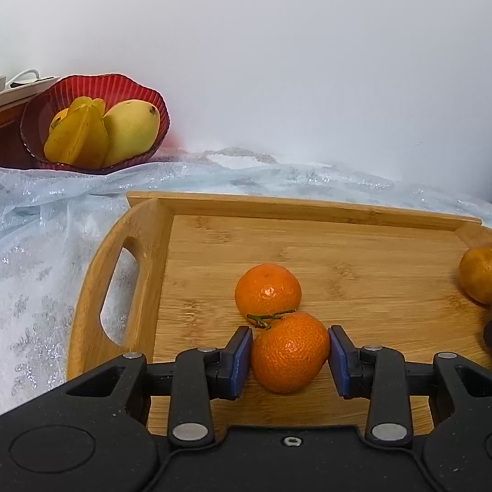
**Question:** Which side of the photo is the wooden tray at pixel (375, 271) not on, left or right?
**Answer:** left

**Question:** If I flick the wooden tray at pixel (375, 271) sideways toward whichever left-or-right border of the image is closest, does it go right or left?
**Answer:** right

